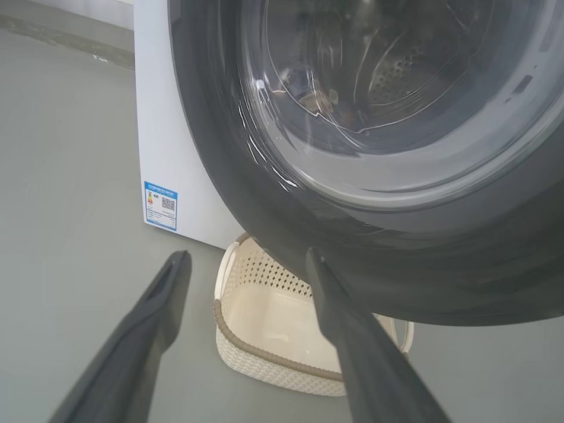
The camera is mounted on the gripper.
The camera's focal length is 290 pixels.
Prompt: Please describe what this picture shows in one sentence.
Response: A white front-loading washing machine with a dark round door stands above a cream-coloured basket on a grey floor, with two dark gripper fingers visible in the foreground.

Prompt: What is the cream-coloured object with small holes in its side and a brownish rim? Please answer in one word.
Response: Basket

Prompt: Looking at this photo, would you say the surface at x=182, y=105 is nearer to the camera than the surface at x=133, y=236?
Response: yep

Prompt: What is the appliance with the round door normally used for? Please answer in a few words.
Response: Washing clothes

Prompt: How long would a straight line from the surface at x=182, y=105 to the basket at x=281, y=320 be? Give it in m. Round it. Leave out the unit.
Response: 0.40

